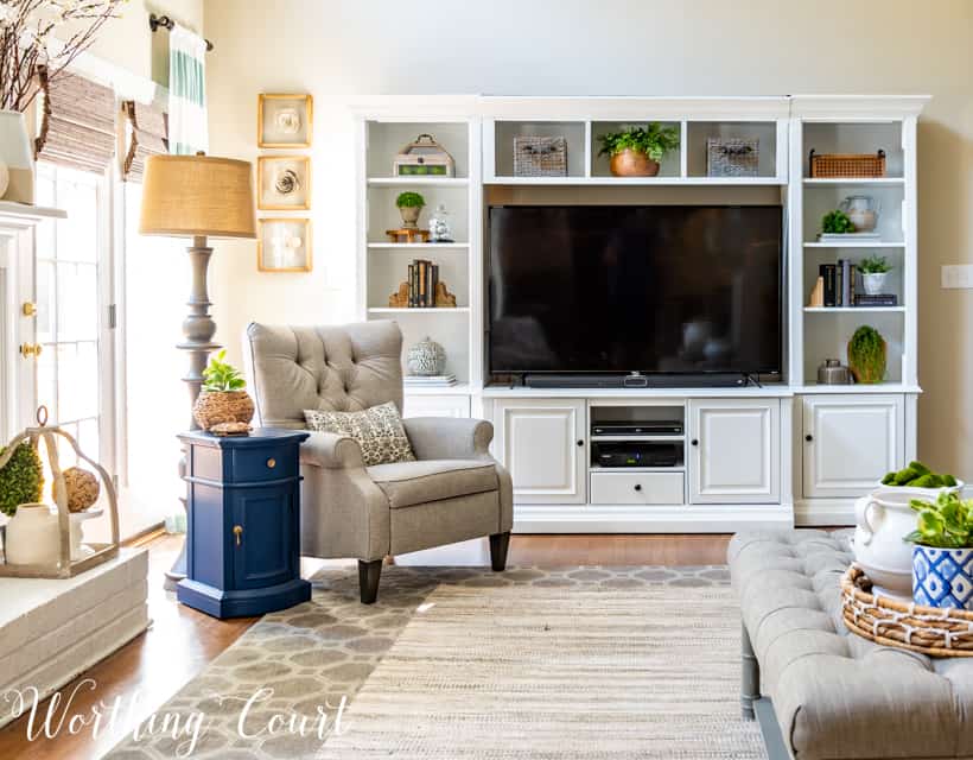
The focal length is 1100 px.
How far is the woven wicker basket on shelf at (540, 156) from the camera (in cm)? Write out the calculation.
Edges: (513, 156), (567, 156)
Real size ≈ 26.9 cm
Apparent size = 567 - 513 = 54 px
Depth = focal length · real size / apparent size = 1100 · 26.9 / 54 = 548.0 cm
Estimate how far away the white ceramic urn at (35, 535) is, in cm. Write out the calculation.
Edges: (32, 503), (32, 566)
Real size ≈ 18.1 cm
Apparent size = 566 - 503 = 63 px
Depth = focal length · real size / apparent size = 1100 · 18.1 / 63 = 316.0 cm
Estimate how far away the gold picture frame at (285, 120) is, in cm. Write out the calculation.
Edges: (257, 120), (312, 120)
Real size ≈ 29.4 cm
Apparent size = 312 - 257 = 55 px
Depth = focal length · real size / apparent size = 1100 · 29.4 / 55 = 588.0 cm
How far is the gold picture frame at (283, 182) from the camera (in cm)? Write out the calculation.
Edges: (283, 154), (283, 210)
Real size ≈ 30.0 cm
Apparent size = 210 - 154 = 56 px
Depth = focal length · real size / apparent size = 1100 · 30.0 / 56 = 589.3 cm
